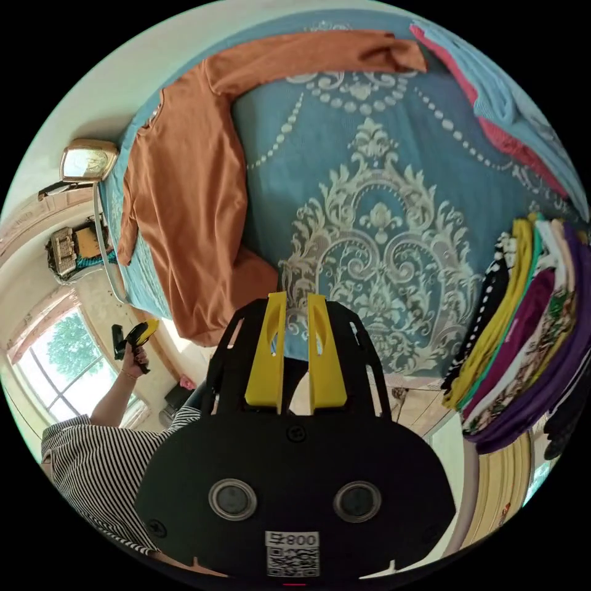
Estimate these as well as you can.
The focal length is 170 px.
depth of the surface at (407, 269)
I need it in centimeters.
approx. 29.2 centimeters
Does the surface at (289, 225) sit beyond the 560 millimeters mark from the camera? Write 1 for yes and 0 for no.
0
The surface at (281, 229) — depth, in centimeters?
approx. 36.1 centimeters
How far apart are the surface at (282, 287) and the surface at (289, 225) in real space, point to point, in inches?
approx. 6.0 inches
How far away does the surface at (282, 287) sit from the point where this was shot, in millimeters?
approx. 427 millimeters
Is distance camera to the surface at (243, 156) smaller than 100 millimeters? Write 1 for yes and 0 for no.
0
